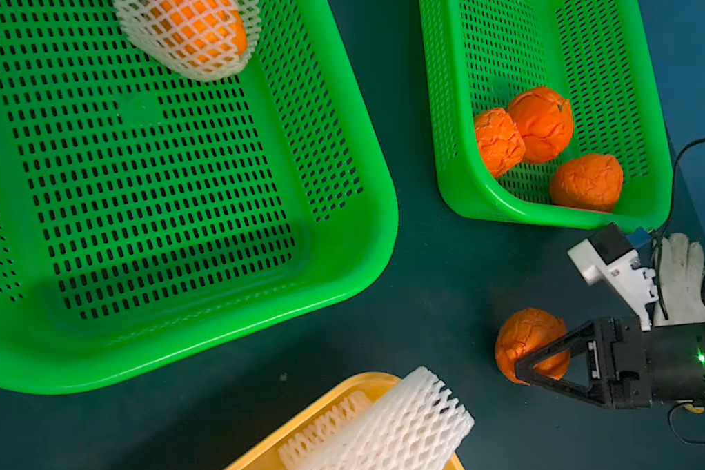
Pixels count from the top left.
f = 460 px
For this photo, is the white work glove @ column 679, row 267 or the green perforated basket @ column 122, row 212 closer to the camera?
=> the green perforated basket
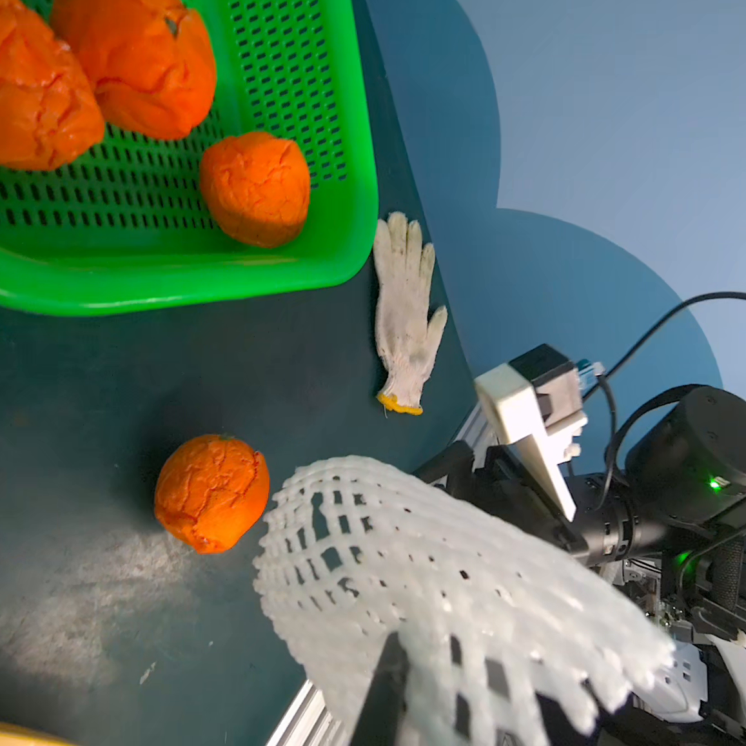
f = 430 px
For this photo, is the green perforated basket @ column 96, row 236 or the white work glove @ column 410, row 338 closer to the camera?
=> the green perforated basket
